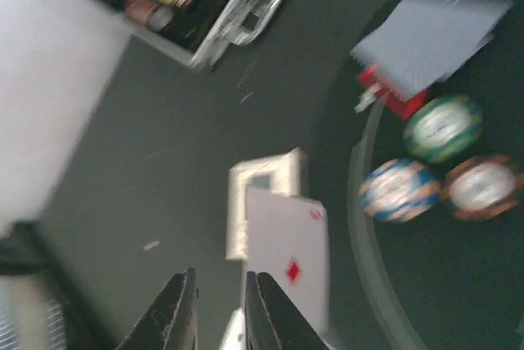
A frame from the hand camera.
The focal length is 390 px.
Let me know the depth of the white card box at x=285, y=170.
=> 35.0 cm
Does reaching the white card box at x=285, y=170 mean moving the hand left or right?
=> right
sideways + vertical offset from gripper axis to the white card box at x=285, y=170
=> 6.1 cm to the right / 9.3 cm down
